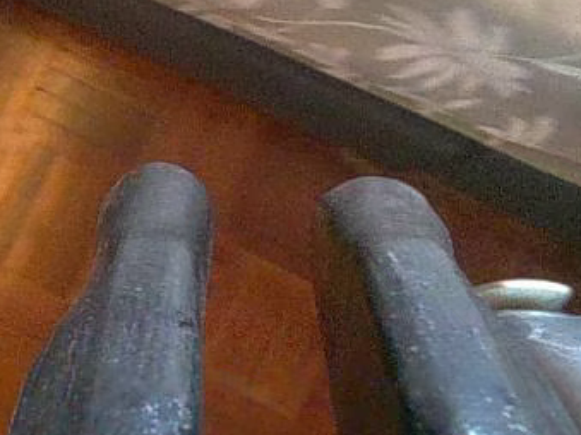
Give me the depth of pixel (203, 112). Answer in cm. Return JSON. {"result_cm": 70.2}
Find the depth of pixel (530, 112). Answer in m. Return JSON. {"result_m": 0.354}
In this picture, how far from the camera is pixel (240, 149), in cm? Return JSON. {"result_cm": 70.5}
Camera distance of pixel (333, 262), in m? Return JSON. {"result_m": 0.088}
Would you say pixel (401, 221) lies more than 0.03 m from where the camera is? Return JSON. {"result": true}
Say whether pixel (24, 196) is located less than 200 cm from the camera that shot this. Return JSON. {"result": true}
